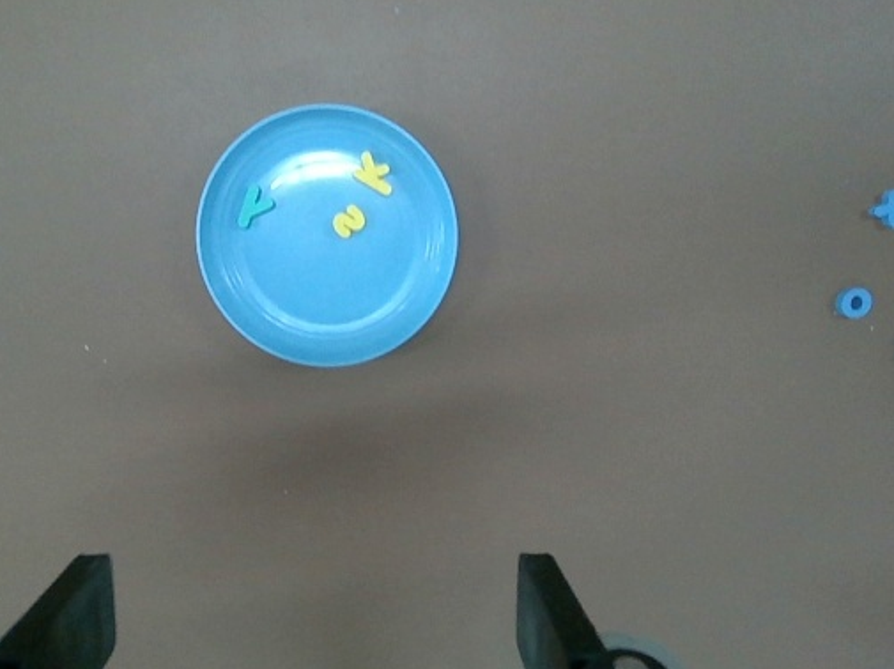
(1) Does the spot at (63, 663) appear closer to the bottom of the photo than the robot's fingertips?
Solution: yes
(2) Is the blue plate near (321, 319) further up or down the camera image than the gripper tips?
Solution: up
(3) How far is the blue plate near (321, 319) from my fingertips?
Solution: 39 cm
